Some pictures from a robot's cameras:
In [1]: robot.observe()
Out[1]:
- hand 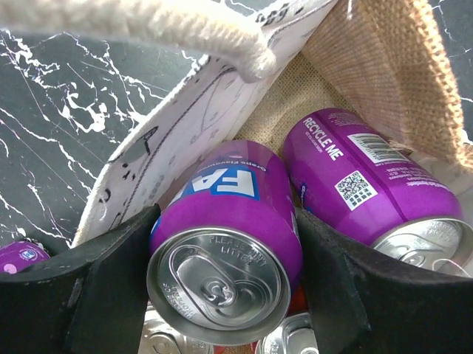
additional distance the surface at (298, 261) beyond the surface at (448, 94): 3.7 centimeters
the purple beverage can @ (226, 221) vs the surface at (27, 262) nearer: The purple beverage can @ (226, 221)
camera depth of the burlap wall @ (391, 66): 9.0 centimeters
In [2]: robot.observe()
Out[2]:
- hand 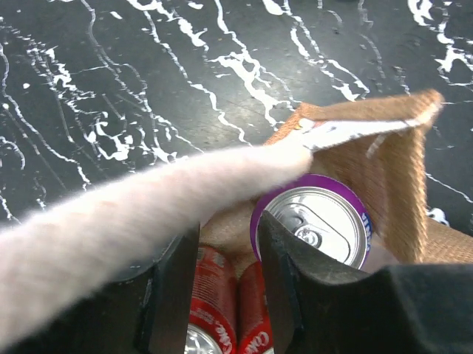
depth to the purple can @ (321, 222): 16.3 centimeters
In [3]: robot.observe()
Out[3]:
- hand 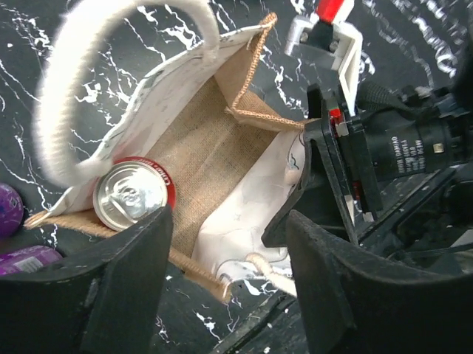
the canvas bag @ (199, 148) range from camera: 33.8 centimeters
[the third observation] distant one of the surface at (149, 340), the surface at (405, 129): The surface at (405, 129)
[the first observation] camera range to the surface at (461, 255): 12.5 centimeters
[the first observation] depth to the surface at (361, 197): 13.5 centimeters
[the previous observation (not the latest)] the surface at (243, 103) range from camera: 25.2 centimeters
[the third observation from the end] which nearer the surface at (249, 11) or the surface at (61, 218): The surface at (249, 11)
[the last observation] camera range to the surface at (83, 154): 32.2 centimeters
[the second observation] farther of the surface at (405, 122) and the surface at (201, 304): The surface at (201, 304)
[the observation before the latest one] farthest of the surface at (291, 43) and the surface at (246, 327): The surface at (291, 43)
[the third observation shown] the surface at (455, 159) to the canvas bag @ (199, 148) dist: 23.9 centimeters
